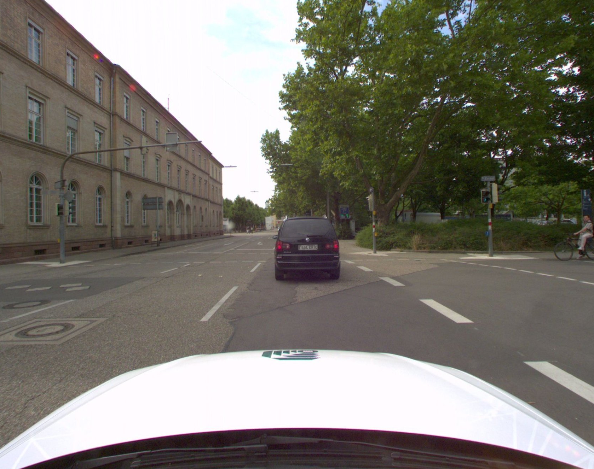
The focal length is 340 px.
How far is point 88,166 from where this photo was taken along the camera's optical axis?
22.0m

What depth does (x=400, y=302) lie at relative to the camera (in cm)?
651

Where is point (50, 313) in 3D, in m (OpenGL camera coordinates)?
(-4.38, -1.37, -6.00)

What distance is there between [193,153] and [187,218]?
954 cm

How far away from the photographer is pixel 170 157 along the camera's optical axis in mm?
36808

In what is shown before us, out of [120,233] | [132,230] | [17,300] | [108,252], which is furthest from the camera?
[132,230]

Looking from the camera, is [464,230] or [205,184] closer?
[464,230]

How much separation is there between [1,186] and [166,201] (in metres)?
20.2

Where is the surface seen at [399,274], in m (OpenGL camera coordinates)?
(2.99, -1.13, -10.21)

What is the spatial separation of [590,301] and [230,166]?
35.1 metres

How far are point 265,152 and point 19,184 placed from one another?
84.7 ft

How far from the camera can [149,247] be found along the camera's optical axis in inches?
1093

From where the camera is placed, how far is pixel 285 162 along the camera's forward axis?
41.0 meters

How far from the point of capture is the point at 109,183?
24697 millimetres

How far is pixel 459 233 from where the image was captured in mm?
17243

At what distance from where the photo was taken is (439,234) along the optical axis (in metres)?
17.9

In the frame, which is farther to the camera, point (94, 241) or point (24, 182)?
point (94, 241)

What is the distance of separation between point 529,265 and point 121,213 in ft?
83.6

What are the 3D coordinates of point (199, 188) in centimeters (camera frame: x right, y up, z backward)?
(-1419, 665, -4868)

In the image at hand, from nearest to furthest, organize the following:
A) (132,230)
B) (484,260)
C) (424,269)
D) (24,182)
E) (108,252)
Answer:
(424,269), (484,260), (24,182), (108,252), (132,230)

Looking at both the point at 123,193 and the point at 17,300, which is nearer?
the point at 17,300

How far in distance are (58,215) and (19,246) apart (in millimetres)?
2587

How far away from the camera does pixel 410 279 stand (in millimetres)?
8988
